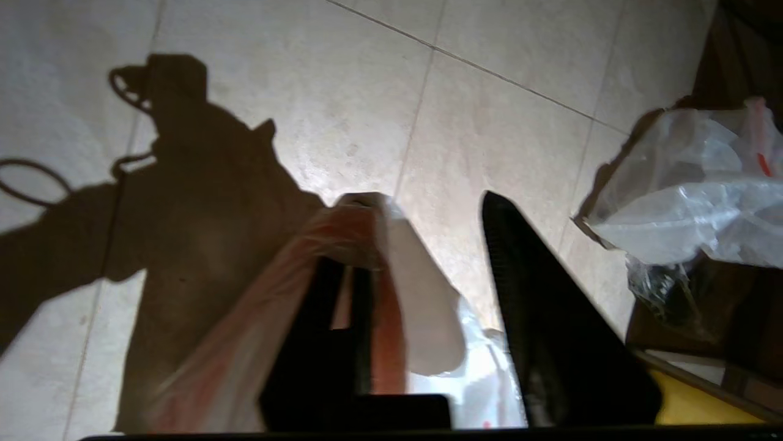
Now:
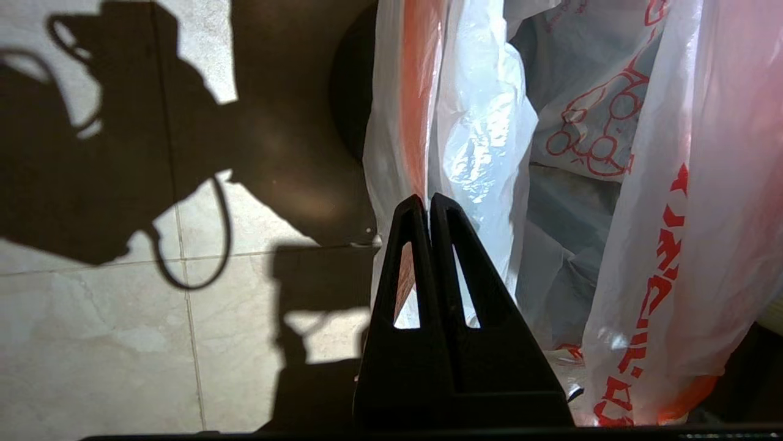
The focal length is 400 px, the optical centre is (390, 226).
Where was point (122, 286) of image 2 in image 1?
out of view
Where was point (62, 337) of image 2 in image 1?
out of view
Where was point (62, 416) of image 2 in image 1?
out of view
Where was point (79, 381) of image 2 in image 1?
out of view
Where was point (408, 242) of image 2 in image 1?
on the gripper
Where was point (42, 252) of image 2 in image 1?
out of view
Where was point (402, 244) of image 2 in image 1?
on the gripper
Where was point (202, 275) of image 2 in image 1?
out of view
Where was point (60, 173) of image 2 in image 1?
out of view
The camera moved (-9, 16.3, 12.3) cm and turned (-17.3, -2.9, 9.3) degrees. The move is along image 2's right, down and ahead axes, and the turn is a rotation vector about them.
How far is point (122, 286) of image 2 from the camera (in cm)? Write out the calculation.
Match in image 1: out of view, so can't triangulate
Depth by eye ≈ 38.9 cm
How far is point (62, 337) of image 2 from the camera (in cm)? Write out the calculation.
Match in image 1: out of view, so can't triangulate
Depth by eye ≈ 38.5 cm
